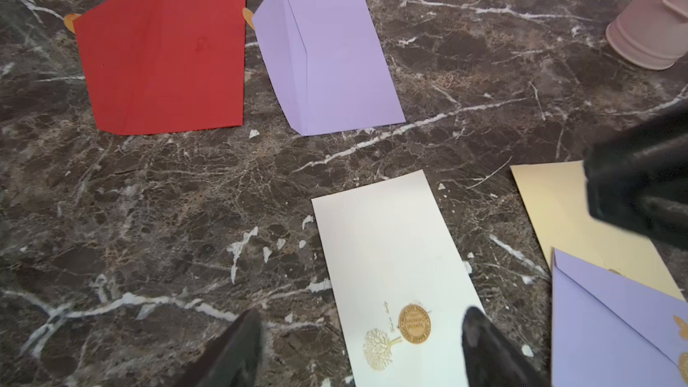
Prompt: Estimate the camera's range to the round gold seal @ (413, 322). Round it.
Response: The z-distance from the camera to the round gold seal @ (413, 322) is 0.21 m.

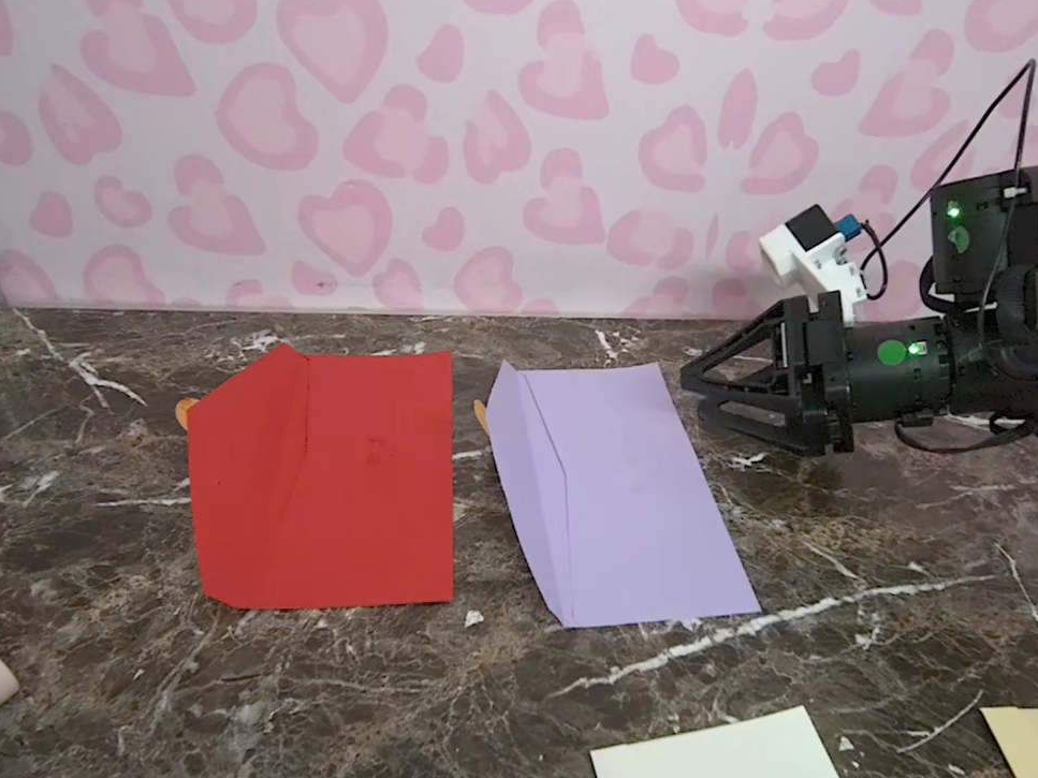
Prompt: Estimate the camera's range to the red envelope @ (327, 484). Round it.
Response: The z-distance from the camera to the red envelope @ (327, 484) is 0.43 m.

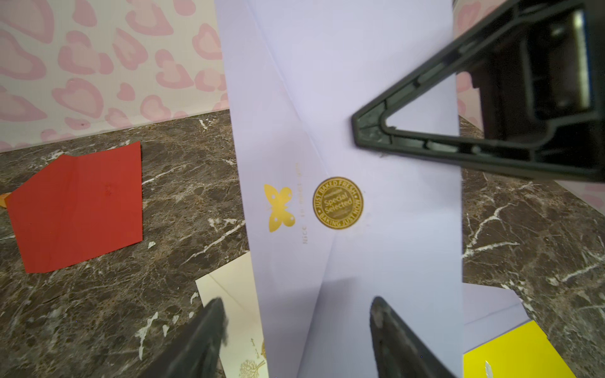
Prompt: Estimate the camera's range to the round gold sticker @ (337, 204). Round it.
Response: The z-distance from the camera to the round gold sticker @ (337, 204) is 0.10 m.

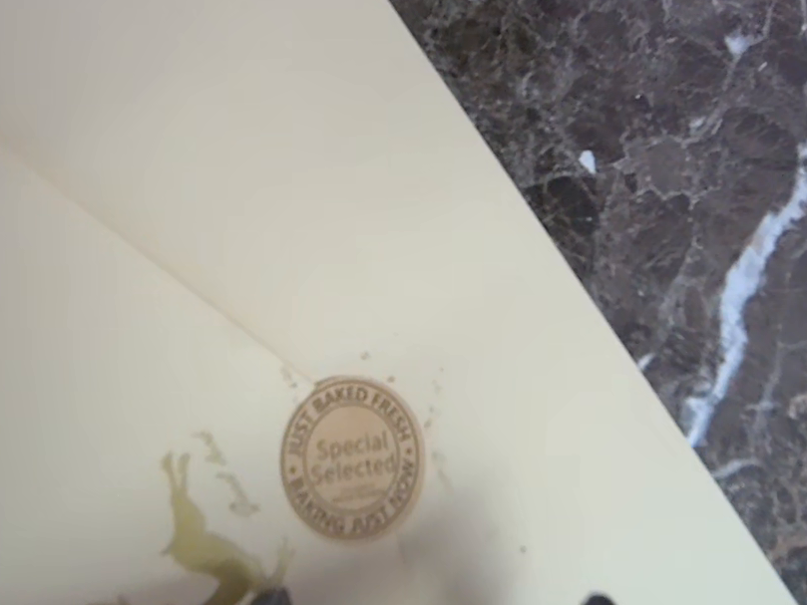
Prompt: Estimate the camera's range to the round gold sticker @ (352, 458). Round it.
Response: The z-distance from the camera to the round gold sticker @ (352, 458) is 0.10 m.

